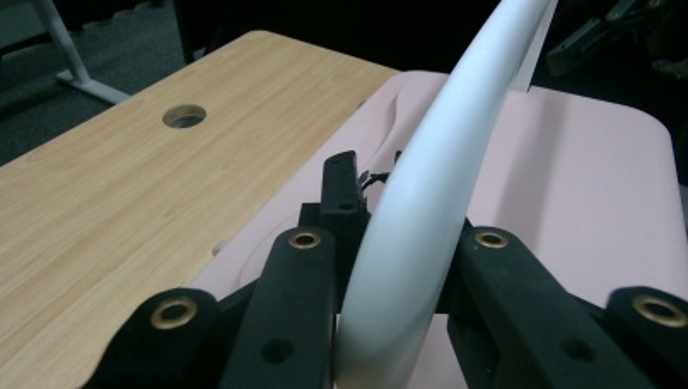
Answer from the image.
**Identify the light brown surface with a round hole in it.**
It is a wooden table or desk top.

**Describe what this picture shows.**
A black gripper holds a long, curved white object above a pale pink surface, next to a light wooden tabletop with a round hole in it.

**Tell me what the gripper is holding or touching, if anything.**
The gripper is holding a long, smooth, curved white object.

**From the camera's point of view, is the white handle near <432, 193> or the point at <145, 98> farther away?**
The point at <145, 98>, by depth.

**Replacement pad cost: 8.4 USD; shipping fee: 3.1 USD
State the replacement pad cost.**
The replacement pad cost is 8.4 USD.

